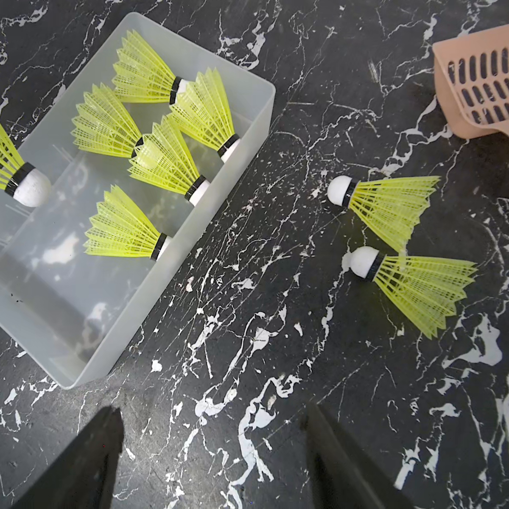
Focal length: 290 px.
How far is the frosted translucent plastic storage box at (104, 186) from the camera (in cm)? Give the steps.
Real size ~ 18.2 cm
Edges: (33, 131), (189, 252)
Size in the image = sqrt((189 - 33)**2 + (252 - 131)**2) = 197 px
Distance = focal length * real size / size in the image = 290 * 18.2 / 197 = 26.8 cm
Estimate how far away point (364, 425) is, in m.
0.24
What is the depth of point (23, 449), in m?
0.26
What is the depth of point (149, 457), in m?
0.25
